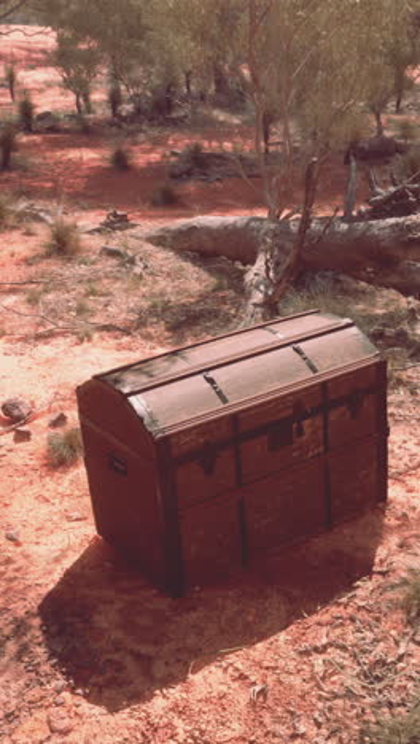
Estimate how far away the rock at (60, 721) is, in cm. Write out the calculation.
Endpoints: (60, 708), (60, 734)
True span ~ 12.6 cm
Apparent span = 734 - 708 = 26 px
Focal length ~ 800 px
Distance from the camera = focal length * true span / apparent span = 800 * 12.6 / 26 = 387.7 cm
